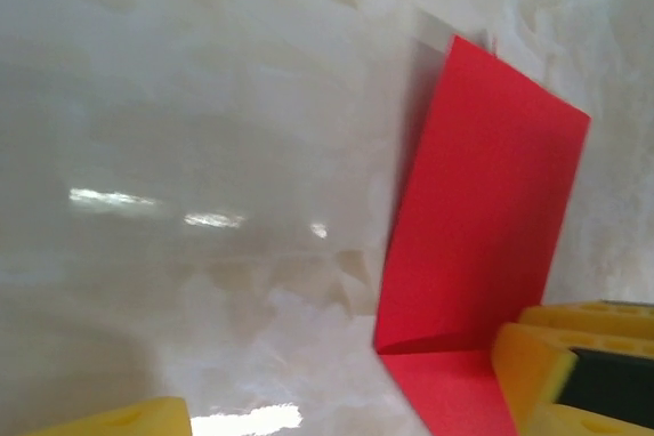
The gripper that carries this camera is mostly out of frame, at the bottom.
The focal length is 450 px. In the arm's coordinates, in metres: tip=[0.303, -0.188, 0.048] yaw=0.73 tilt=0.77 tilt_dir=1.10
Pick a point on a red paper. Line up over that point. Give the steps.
Red paper: pixel (485, 198)
Where the gripper would land: (272, 367)
Gap right in the picture: about 0.085 m
Gap up in the picture: about 0.042 m
Picture right, in the arm's axes = (cos(yaw), sin(yaw)) = (cos(0.73), sin(0.73)) = (0.745, 0.667)
Picture up, in the arm's axes = (-sin(yaw), cos(yaw)) = (-0.667, 0.745)
Move = gap right * picture right + gap up * picture up = 0.085 * (0.745, 0.667) + 0.042 * (-0.667, 0.745) = (0.035, 0.088) m
New position = tip + move = (0.303, -0.188) + (0.035, 0.088) = (0.338, -0.100) m
Length of the move = sqrt(0.035^2 + 0.088^2) = 0.095 m
Lined up already (within 0.02 m)? 0.095 >= 0.02, so no
